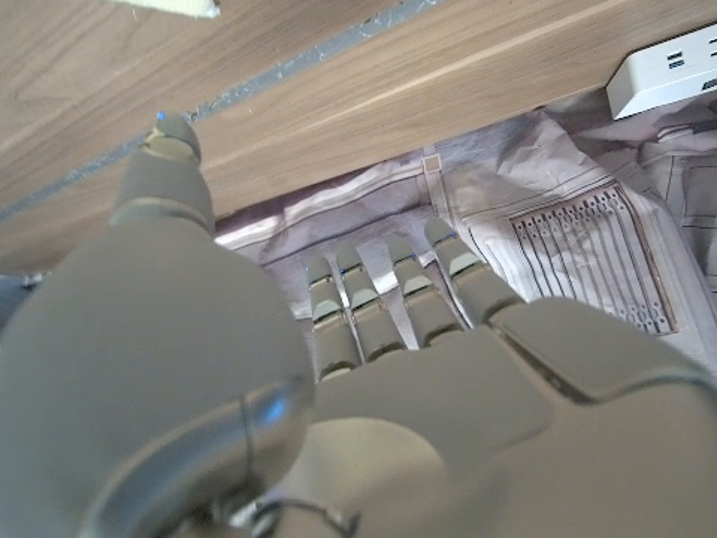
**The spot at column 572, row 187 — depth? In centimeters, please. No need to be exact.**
44 cm

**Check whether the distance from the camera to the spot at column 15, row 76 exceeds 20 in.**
no

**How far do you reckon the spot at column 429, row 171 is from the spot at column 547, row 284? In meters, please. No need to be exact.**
0.24 m

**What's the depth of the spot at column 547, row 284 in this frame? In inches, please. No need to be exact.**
17 in

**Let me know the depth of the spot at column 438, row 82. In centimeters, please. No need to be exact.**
37 cm

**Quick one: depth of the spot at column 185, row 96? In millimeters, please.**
322 mm

